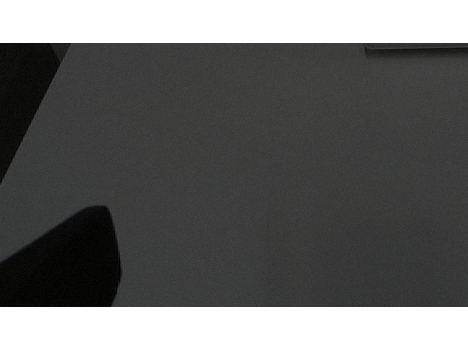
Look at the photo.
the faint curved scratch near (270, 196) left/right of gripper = left
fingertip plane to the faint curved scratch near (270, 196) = 277 mm
